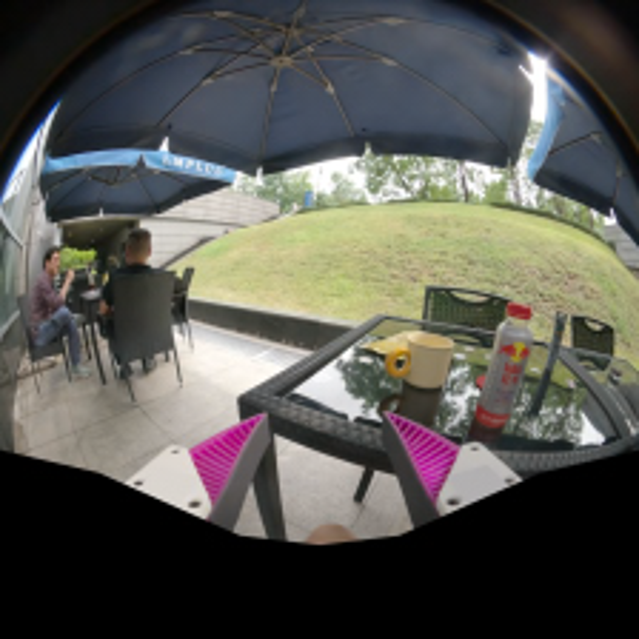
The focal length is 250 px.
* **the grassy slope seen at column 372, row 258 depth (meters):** 4.0
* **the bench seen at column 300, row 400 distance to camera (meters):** 0.4
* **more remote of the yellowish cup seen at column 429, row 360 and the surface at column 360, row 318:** surface at column 360, row 318
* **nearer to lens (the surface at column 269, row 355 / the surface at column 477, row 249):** surface at column 269, row 355
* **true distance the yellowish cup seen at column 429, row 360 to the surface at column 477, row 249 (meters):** 4.0
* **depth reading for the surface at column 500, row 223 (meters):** 3.4
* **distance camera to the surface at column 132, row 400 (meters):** 1.3
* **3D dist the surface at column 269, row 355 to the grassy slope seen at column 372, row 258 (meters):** 2.5
